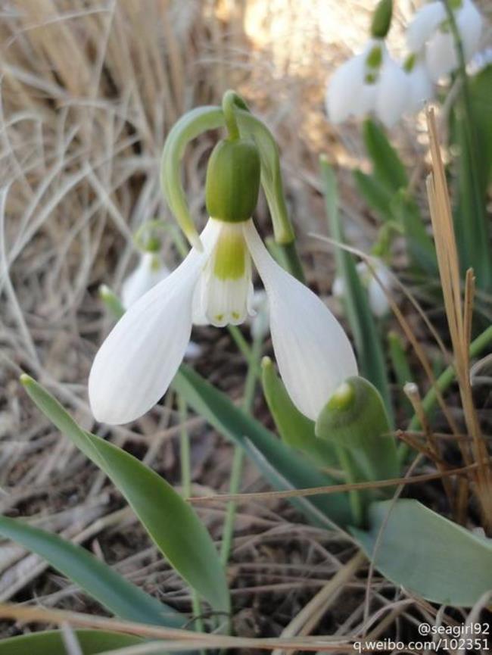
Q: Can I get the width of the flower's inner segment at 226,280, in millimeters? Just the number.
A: 6
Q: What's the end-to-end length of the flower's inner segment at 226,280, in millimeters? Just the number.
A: 12
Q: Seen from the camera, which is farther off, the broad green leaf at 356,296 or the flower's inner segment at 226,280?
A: broad green leaf
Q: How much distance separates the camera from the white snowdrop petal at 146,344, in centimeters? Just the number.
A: 11.5
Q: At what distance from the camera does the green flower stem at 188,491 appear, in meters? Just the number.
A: 0.166
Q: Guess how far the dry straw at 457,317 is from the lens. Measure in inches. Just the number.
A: 5.0
